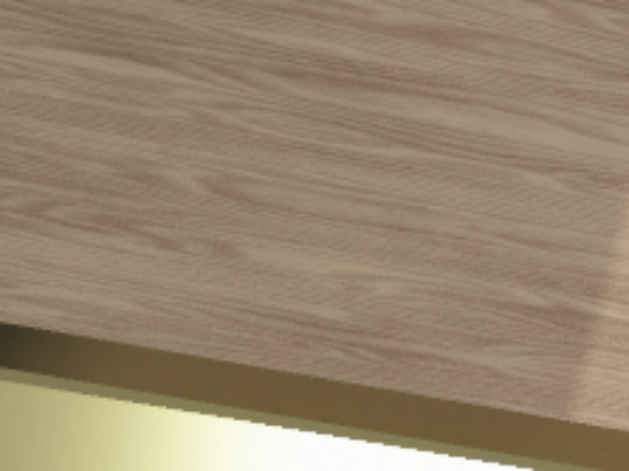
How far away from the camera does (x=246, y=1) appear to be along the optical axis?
987mm

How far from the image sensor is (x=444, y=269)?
1.037 metres

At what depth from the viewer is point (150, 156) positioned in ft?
3.370

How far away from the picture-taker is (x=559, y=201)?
1.014 m

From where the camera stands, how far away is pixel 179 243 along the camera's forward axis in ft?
3.434
